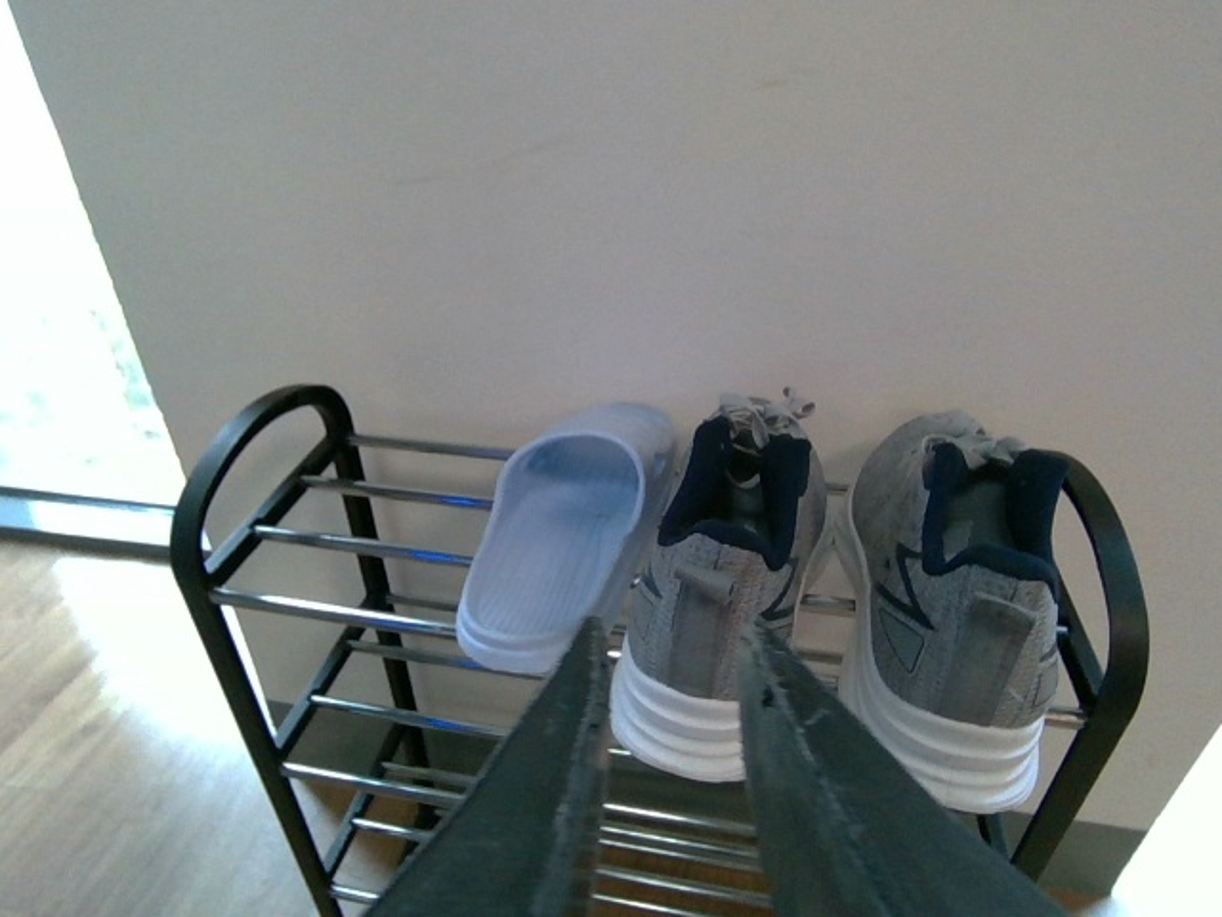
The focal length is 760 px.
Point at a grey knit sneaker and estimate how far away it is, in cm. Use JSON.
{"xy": [739, 530], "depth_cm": 28.2}
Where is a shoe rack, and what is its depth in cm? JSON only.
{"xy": [422, 765], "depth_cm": 76.0}
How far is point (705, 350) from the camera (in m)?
0.520
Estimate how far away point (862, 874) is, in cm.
6.4
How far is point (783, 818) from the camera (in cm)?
8.3
